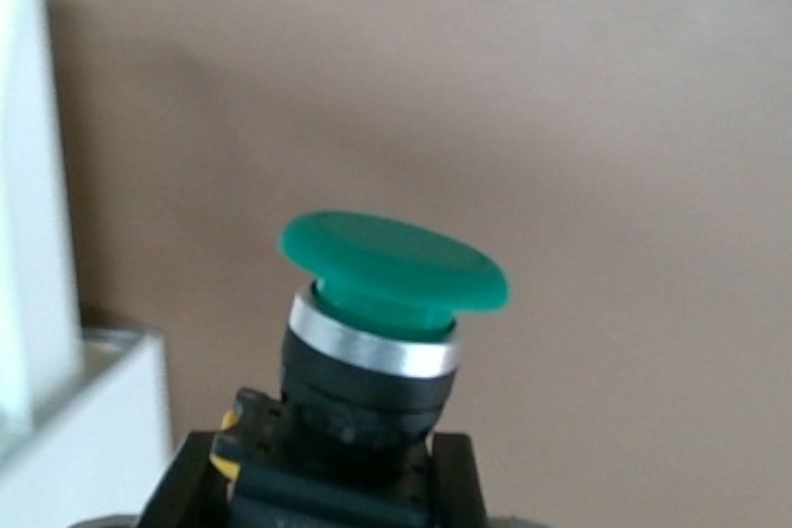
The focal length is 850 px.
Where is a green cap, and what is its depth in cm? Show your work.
Location: (393, 278)
Edges: (282, 249), (499, 308)
Size in the image = sqrt((499 - 282)^2 + (308 - 249)^2) = 225 px
Physical size: about 3.6 cm
Distance from the camera = focal length * physical size / size in the image = 850 * 3.6 / 225 = 13.6 cm
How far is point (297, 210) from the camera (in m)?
0.497
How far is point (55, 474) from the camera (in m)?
0.388
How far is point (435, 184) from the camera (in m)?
0.483
